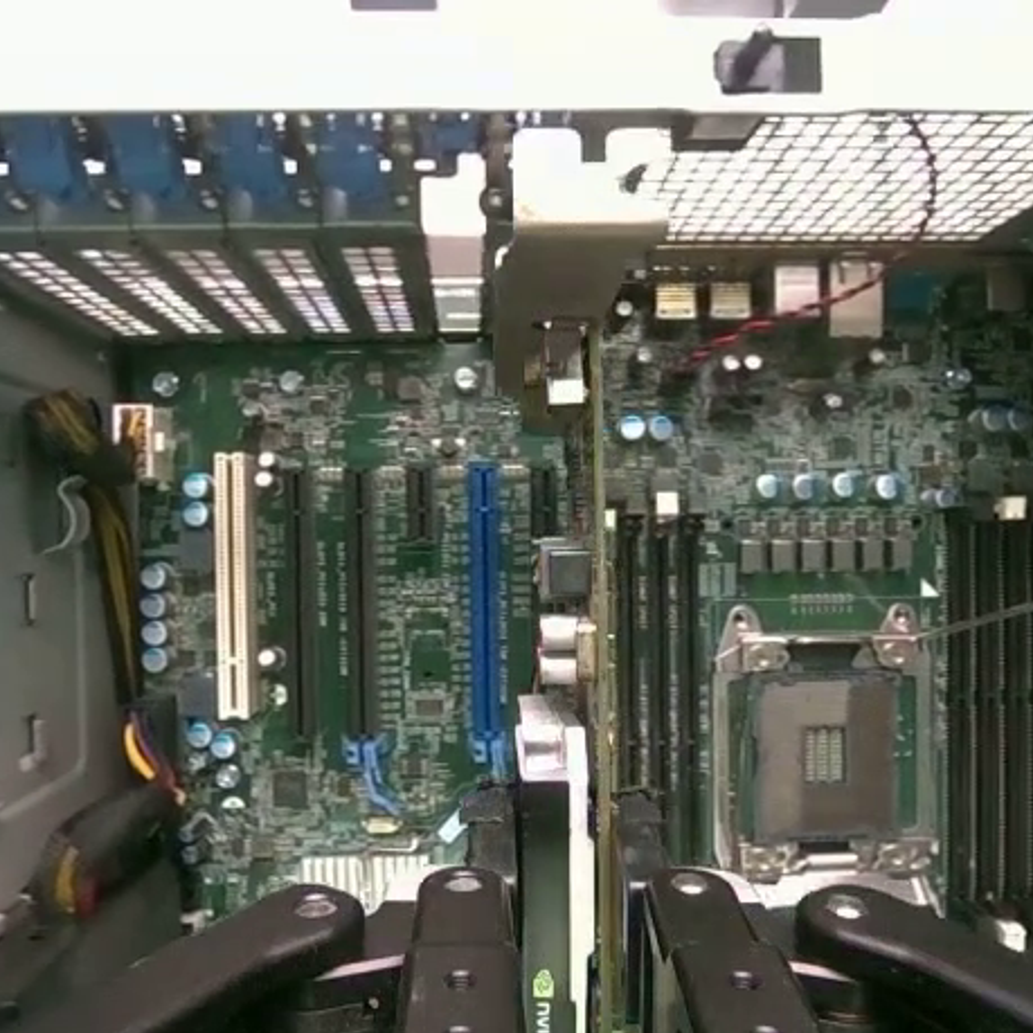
Imagine looking back at the camera from the far side of the scene. Would the white connector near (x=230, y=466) be on your right or left compared to the square processor socket?
Answer: right
Would rotating the camera to the right push the square processor socket further from the centre of view?
Answer: no
If a level laser beam moves downward across the image from its top, which of the white connector or the square processor socket does it cross first?
Answer: the white connector
